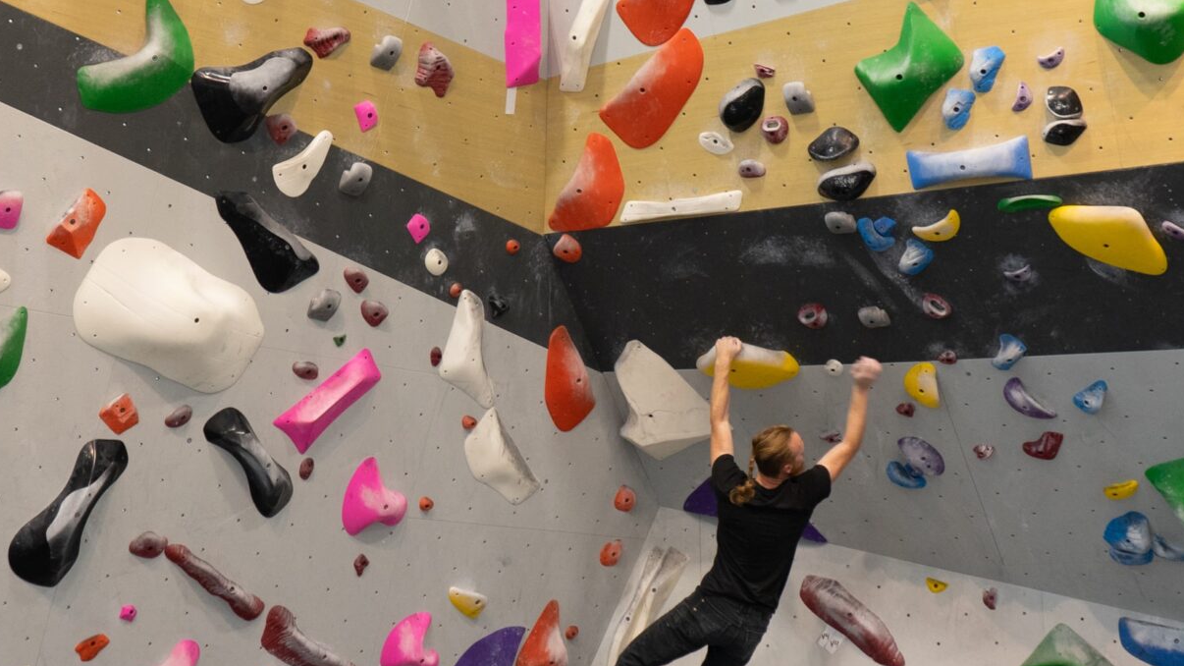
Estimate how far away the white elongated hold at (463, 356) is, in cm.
455.5
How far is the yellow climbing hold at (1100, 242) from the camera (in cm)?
406.6
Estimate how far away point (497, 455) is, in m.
4.641
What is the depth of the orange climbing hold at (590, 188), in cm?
476.2
